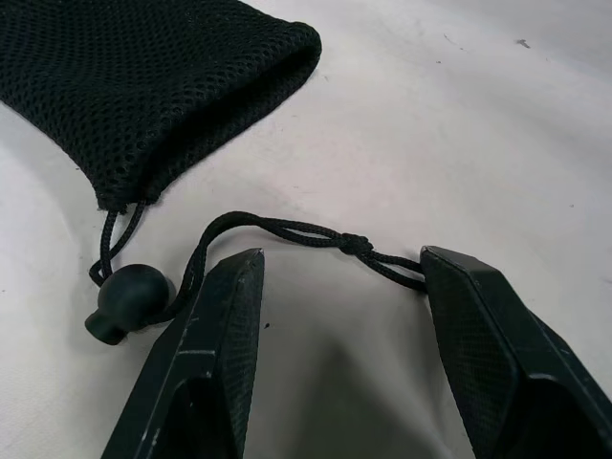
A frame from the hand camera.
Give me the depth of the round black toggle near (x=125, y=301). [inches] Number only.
3.5
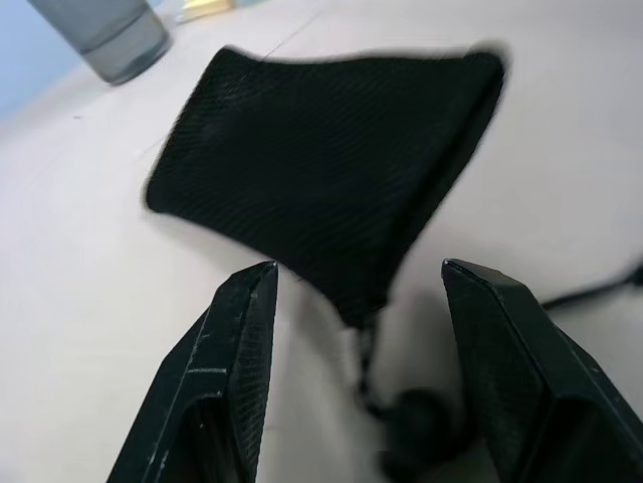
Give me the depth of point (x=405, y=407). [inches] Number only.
3.5
